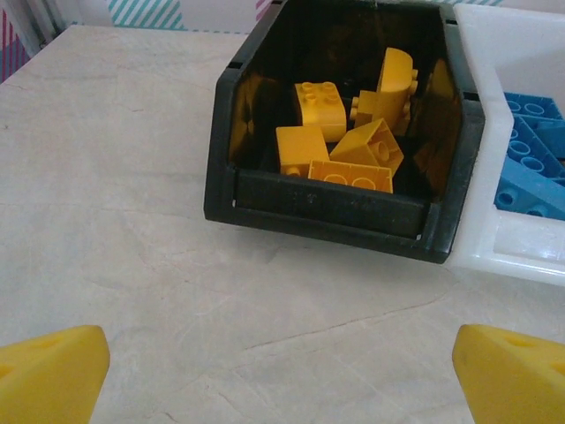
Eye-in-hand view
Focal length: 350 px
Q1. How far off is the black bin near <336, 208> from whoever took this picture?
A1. 16.7 cm

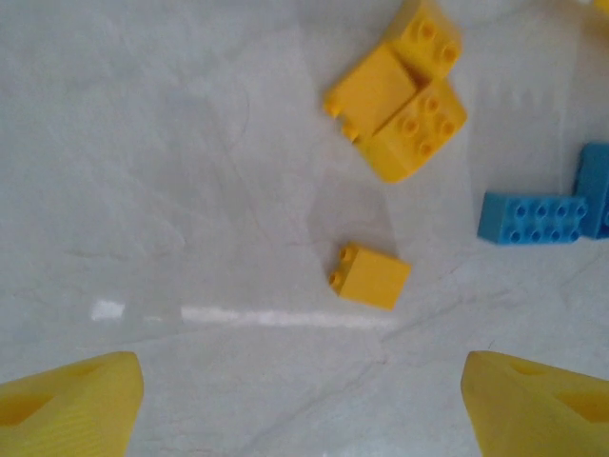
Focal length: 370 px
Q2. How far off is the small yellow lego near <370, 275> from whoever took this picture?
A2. 22.0 cm

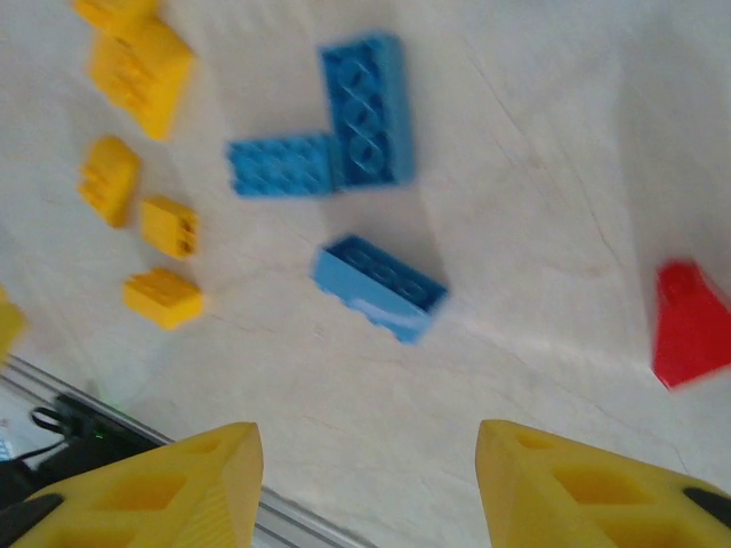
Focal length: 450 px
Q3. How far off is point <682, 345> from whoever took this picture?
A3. 15.6 cm

